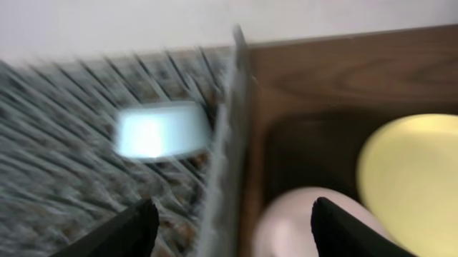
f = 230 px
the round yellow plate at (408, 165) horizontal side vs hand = Right
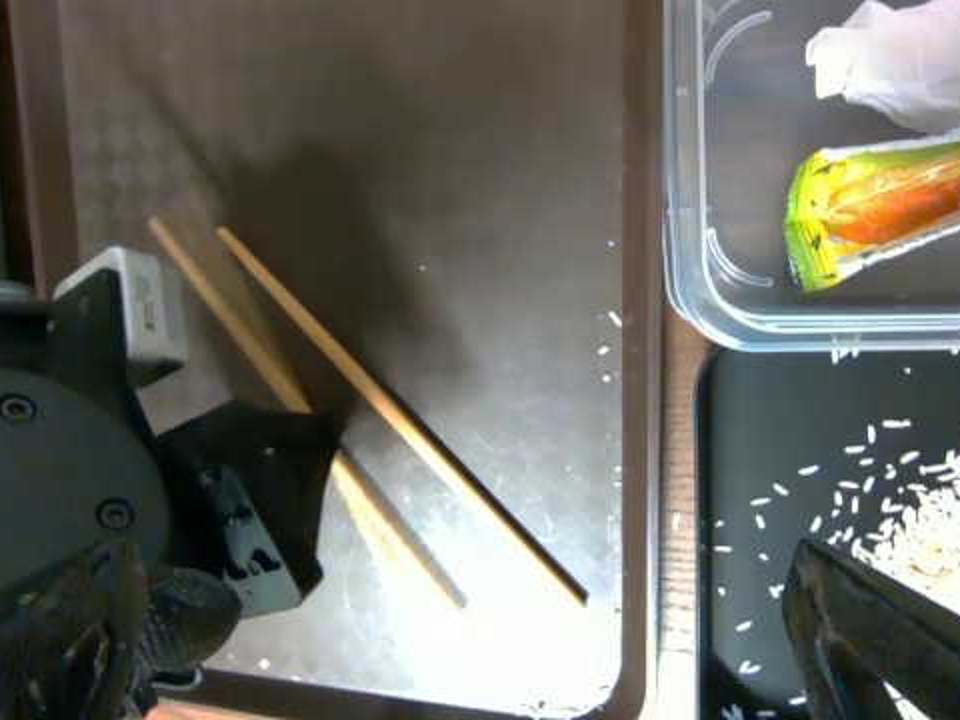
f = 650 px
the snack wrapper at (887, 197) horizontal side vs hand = Right
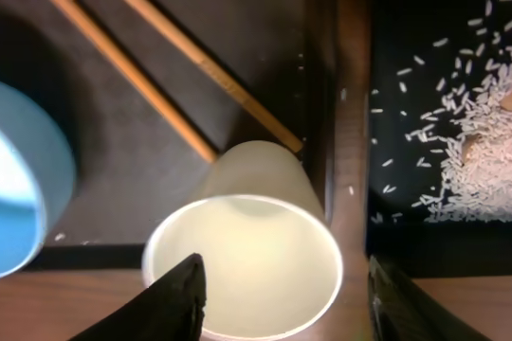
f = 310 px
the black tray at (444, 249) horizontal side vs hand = Right
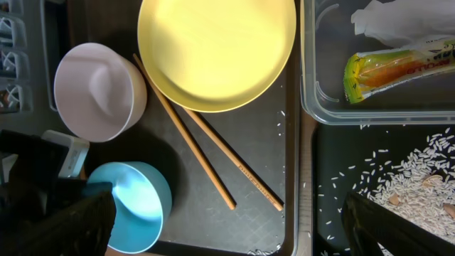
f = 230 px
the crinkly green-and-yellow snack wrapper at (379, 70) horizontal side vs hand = Right
